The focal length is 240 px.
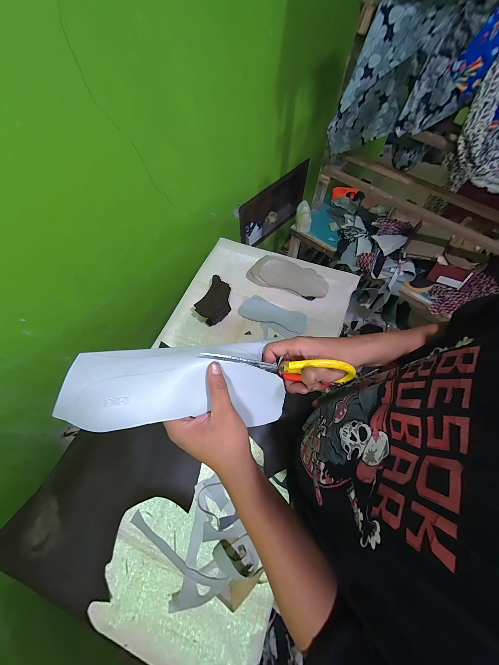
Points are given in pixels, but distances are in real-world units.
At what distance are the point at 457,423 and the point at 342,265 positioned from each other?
1.036 m

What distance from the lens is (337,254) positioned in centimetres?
112.2

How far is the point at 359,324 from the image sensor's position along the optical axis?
5.233 ft

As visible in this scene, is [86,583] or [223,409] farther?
[86,583]

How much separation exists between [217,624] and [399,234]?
4.734ft

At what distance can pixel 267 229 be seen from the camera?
1.633 m

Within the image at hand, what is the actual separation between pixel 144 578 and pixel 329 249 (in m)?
1.319

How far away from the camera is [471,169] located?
70.3 cm

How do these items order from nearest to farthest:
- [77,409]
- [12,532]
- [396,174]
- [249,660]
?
[77,409] < [249,660] < [12,532] < [396,174]

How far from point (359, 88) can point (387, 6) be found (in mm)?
159

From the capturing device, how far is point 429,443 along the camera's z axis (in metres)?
0.218

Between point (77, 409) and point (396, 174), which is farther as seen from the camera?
point (396, 174)

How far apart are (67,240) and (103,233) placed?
12.1 centimetres

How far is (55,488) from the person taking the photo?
2.069 ft

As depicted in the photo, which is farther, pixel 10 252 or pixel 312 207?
pixel 312 207

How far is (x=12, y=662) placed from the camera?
559mm

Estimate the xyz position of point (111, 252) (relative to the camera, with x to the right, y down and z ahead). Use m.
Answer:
(-0.557, -0.324, 0.956)

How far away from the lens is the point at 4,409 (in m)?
1.027

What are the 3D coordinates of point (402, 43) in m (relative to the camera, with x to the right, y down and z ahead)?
(0.407, -0.771, 0.629)

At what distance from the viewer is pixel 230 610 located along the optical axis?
52.8cm

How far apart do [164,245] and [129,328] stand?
449mm

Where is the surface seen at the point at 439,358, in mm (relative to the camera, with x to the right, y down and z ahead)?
(207, 28, 258)

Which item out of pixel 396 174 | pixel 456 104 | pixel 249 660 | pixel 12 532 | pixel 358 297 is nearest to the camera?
pixel 249 660
